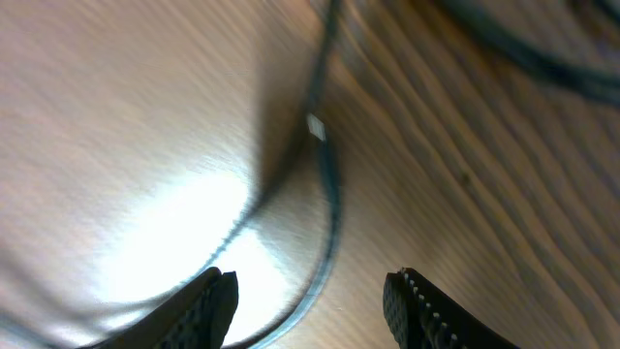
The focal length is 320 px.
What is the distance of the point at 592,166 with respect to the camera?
0.131 meters

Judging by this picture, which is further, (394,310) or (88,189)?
(88,189)

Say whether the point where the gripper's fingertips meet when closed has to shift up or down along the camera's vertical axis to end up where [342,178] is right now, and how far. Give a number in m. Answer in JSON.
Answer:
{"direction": "up", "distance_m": 0.032}

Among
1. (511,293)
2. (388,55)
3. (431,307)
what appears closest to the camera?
(431,307)

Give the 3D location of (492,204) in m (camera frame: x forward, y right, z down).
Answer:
(0.132, 0.076, 0.012)

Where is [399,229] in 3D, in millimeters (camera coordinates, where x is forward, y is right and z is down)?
(132, 36, 23)

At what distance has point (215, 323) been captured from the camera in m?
0.072

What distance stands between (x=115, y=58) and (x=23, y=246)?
0.085 metres

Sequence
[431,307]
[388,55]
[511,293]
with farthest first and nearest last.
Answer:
[511,293] > [388,55] > [431,307]

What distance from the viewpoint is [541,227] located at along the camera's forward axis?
135 mm

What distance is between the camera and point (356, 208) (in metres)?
0.129

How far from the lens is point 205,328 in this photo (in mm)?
66

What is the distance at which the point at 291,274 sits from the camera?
133 millimetres

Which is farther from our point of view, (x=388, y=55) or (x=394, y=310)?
(x=388, y=55)

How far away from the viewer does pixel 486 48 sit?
11.9cm

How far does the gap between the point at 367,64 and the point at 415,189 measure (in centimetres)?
5.3

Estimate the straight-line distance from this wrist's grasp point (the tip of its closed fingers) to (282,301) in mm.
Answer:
46

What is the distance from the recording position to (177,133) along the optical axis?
0.120 m

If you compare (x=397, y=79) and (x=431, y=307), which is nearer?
(x=431, y=307)

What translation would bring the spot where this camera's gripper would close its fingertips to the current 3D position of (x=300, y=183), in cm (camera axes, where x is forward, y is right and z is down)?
(3.1, -0.4, -3.0)

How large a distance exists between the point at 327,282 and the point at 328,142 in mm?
60

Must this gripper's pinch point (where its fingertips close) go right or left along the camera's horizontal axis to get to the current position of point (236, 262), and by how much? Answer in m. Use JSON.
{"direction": "left", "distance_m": 0.031}

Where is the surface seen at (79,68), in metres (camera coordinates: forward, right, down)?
(0.114, -0.085, -0.039)

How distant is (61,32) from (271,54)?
0.075 meters

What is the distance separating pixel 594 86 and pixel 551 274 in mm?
82

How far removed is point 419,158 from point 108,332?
0.151 m

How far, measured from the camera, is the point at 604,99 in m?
0.126
